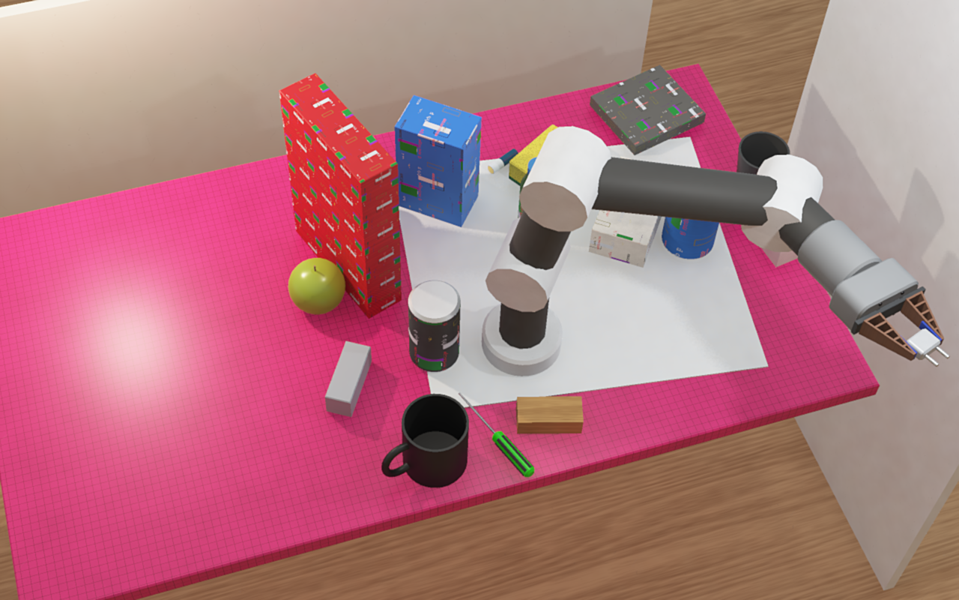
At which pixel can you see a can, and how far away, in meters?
(434, 325), 1.834 meters

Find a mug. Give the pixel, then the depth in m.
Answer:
(431,432), 1.872 m

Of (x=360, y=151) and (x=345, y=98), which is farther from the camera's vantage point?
(x=345, y=98)

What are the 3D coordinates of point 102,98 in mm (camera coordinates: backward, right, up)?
(-2216, -569, 304)

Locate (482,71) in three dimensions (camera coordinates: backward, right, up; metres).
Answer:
(-2.434, 0.006, 0.378)

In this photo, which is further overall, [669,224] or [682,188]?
[669,224]

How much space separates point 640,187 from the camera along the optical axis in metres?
1.669

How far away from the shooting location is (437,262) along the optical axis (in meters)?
2.031

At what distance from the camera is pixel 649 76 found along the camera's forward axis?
2.219 m

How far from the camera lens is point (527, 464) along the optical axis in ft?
6.004

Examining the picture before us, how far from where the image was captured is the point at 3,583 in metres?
2.559

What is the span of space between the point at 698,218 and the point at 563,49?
799 mm

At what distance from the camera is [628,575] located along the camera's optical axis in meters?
2.599

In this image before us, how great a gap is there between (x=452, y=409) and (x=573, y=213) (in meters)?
0.327

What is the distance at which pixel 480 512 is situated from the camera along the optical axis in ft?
8.738

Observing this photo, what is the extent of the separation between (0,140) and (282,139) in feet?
1.461

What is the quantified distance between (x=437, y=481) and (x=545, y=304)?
0.259m

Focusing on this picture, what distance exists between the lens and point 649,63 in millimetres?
3336

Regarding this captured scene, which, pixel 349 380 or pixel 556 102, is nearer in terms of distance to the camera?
pixel 349 380
